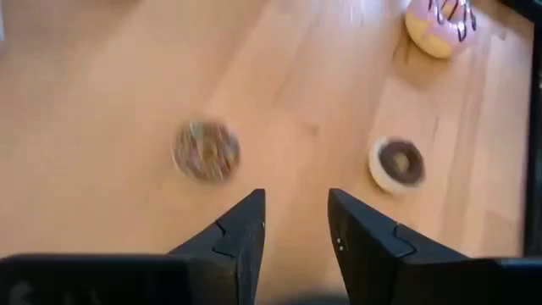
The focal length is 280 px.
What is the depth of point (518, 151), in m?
0.30
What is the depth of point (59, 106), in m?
0.21
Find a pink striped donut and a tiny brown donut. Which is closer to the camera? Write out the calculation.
Pink striped donut: at (439, 24), depth ≈ 28.3 cm
Tiny brown donut: at (206, 152), depth ≈ 22.4 cm
Compare the depths: 22.4 < 28.3
Closer to the camera: tiny brown donut
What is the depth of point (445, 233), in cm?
25.1
